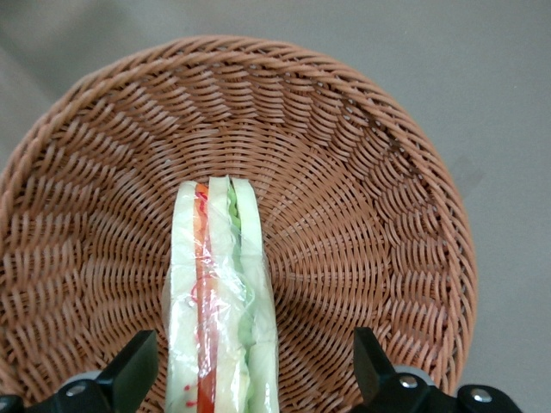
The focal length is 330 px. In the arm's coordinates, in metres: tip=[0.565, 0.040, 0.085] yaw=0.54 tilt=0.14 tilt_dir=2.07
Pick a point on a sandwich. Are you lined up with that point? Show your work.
Sandwich: at (223, 301)
Spot straight below the gripper: (253, 318)
Error right in the picture ≈ -0.014 m
Error up in the picture ≈ 0.010 m
Picture right, in the arm's axes = (cos(yaw), sin(yaw)) = (cos(0.54), sin(0.54)) = (0.858, 0.514)
Picture up, in the arm's axes = (-sin(yaw), cos(yaw)) = (-0.514, 0.858)
Move = error right × picture right + error up × picture up = -0.014 × (0.858, 0.514) + 0.010 × (-0.514, 0.858) = (-0.017, 0.001) m
Target = tip + move = (0.565, 0.040) + (-0.017, 0.001) = (0.548, 0.041) m
Distance to move = √((-0.017)² + 0.001²) = 0.017 m
Lined up (within 0.02 m)? 0.017 < 0.02, so yes
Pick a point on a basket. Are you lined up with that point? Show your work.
Basket: at (362, 172)
Spot straight below the gripper: (253, 318)
Error right in the picture ≈ 0.072 m
Error up in the picture ≈ 0.077 m
Picture right, in the arm's axes = (cos(yaw), sin(yaw)) = (cos(0.54), sin(0.54)) = (0.858, 0.514)
Picture up, in the arm's axes = (-sin(yaw), cos(yaw)) = (-0.514, 0.858)
Move = error right × picture right + error up × picture up = 0.072 × (0.858, 0.514) + 0.077 × (-0.514, 0.858) = (0.022, 0.103) m
Target = tip + move = (0.565, 0.040) + (0.022, 0.103) = (0.587, 0.143) m
Distance to move = √(0.022² + 0.103²) = 0.105 m
Lined up (within 0.02 m)? 0.105 ≥ 0.02, so no
